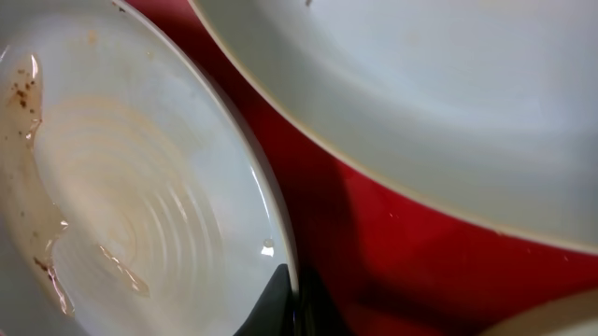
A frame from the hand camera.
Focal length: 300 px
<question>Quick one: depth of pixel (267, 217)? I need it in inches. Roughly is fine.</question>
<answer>4 in</answer>
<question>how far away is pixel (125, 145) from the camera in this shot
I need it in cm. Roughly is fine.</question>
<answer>11 cm</answer>
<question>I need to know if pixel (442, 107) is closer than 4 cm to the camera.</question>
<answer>no</answer>
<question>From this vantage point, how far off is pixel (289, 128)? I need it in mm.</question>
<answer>84 mm</answer>
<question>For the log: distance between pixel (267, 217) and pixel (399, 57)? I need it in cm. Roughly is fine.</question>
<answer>6 cm</answer>
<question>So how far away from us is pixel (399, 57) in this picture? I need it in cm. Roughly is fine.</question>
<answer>7 cm</answer>
